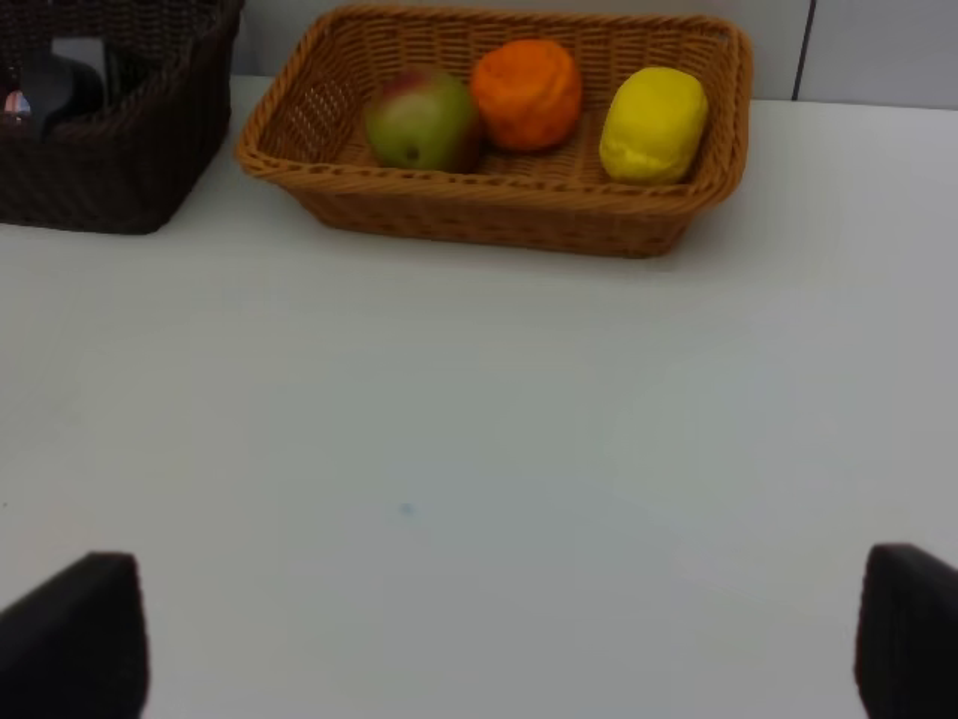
the orange-tan basket seen at x=494, y=208 separation from fingertips: 0.417 meters.
